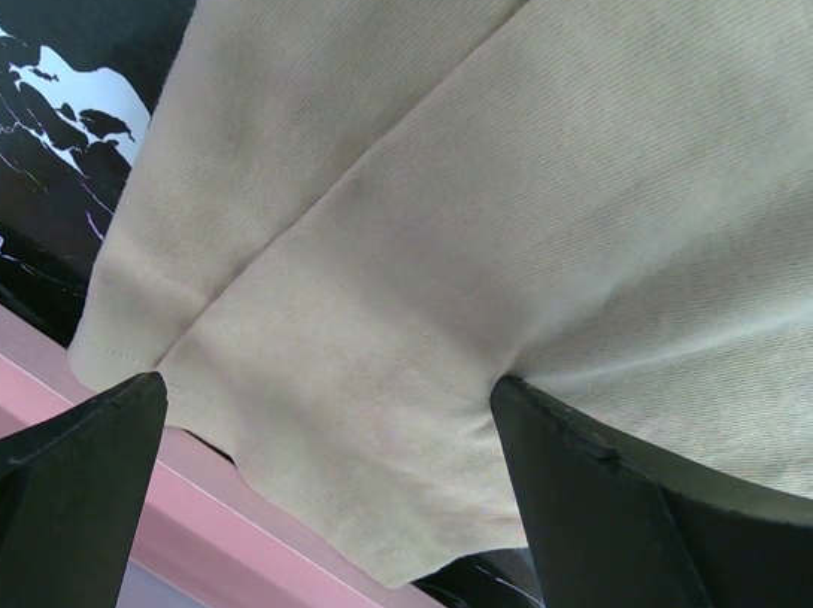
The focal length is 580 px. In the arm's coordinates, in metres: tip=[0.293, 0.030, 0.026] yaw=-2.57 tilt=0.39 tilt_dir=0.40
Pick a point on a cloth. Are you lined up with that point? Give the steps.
Cloth: pixel (430, 176)
Spot straight below the gripper: (346, 361)
Error right in the picture ≈ 0.015 m
Error up in the picture ≈ 0.058 m
Picture right, in the arm's axes = (cos(yaw), sin(yaw)) = (cos(-2.57), sin(-2.57)) = (-0.841, -0.541)
Picture up, in the arm's axes = (-sin(yaw), cos(yaw)) = (0.541, -0.841)
Move = error right × picture right + error up × picture up = 0.015 × (-0.841, -0.541) + 0.058 × (0.541, -0.841) = (0.019, -0.057) m
New position = tip + move = (0.293, 0.030) + (0.019, -0.057) = (0.312, -0.027) m
Length of the move = √(0.019² + (-0.057)²) = 0.060 m
Lined up (within 0.02 m)? 0.060 ≥ 0.02, so no
